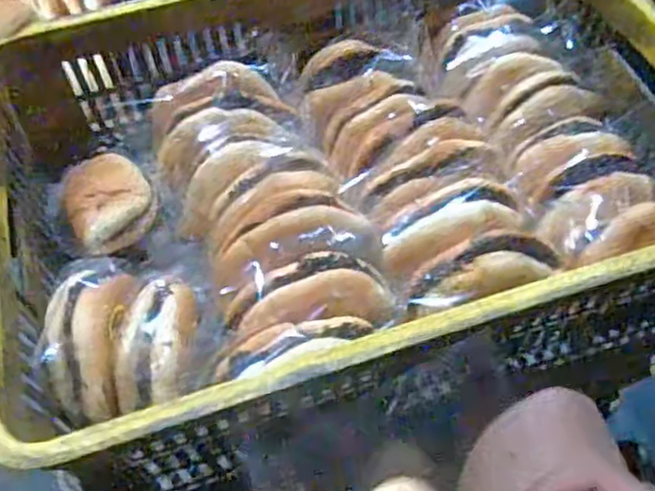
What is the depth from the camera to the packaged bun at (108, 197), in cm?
59.0
